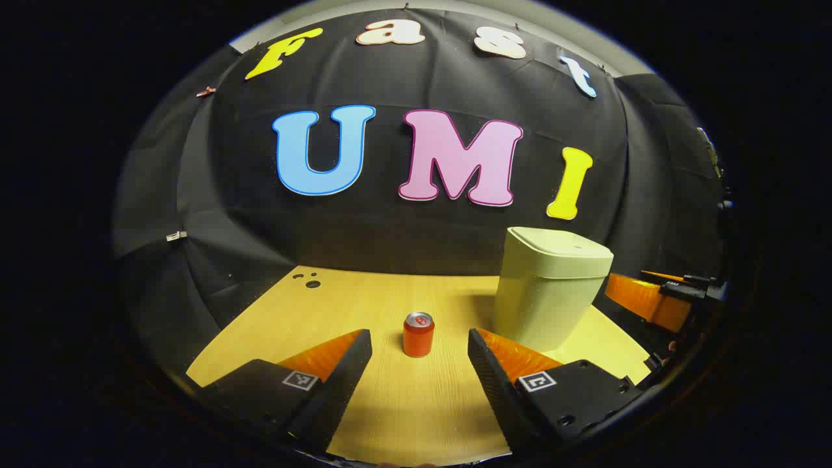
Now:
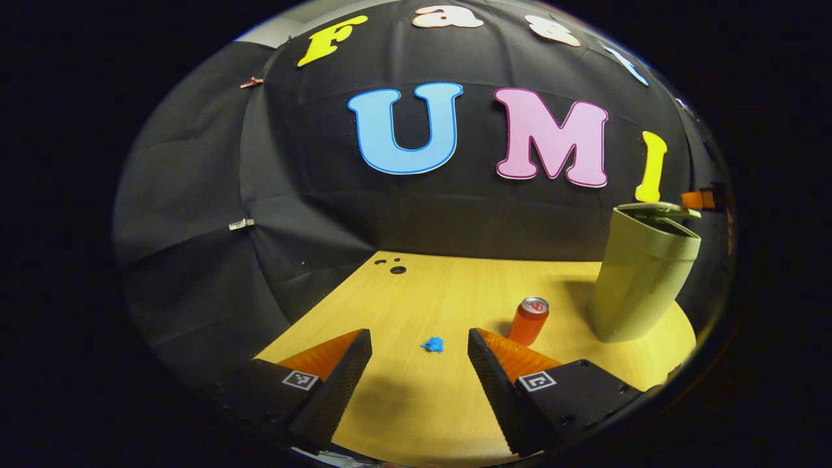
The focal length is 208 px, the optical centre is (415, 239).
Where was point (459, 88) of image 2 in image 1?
[372, 111]
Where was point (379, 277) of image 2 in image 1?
[296, 290]
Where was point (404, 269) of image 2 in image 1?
[319, 283]
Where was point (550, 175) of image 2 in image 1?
[451, 196]
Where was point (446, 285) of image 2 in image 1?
[352, 299]
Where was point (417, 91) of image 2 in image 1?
[333, 114]
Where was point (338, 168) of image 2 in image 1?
[260, 186]
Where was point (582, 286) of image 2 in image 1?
[487, 300]
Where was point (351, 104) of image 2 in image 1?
[275, 124]
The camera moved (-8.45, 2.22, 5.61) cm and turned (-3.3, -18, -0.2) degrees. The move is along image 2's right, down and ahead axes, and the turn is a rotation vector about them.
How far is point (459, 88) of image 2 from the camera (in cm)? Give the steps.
Match in image 1: (372, 111)
Lens distortion: too large to triangulate
Depth: about 40.7 cm
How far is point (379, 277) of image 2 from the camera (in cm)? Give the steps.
Match in image 1: (296, 290)
Lens distortion: too large to triangulate
Depth: about 61.1 cm
